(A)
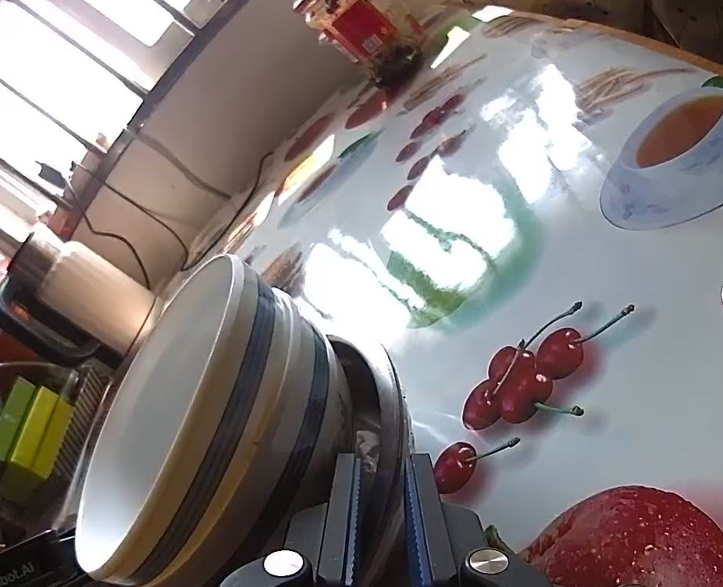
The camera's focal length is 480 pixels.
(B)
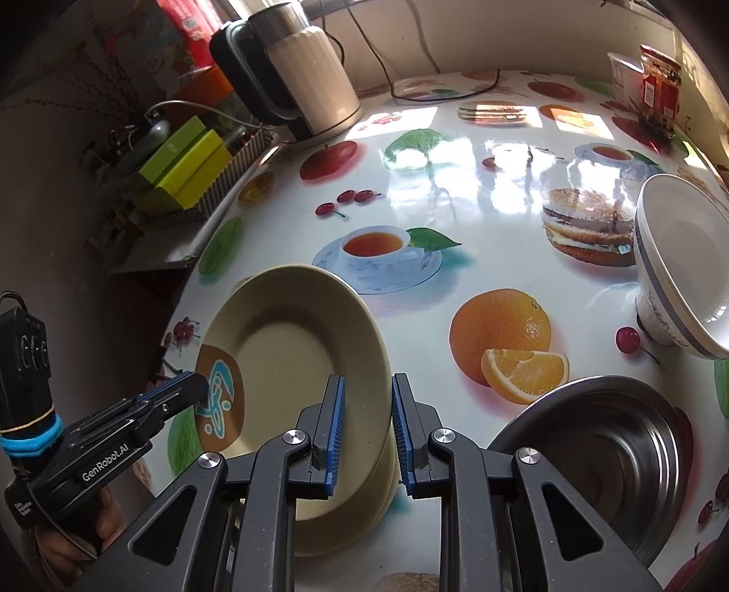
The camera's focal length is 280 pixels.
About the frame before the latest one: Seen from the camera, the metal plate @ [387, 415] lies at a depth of 12.8 centimeters.
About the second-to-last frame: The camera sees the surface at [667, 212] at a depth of 14.3 centimeters.
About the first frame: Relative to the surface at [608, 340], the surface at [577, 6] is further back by 30.6 centimeters.
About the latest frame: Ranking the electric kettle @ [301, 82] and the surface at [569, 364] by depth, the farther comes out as the electric kettle @ [301, 82].
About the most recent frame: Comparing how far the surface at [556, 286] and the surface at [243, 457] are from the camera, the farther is the surface at [556, 286].
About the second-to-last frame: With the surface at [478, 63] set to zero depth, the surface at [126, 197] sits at 44.6 centimeters.
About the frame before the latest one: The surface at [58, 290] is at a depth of 56.7 centimeters.
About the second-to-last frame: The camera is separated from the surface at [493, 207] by 22.0 centimeters.
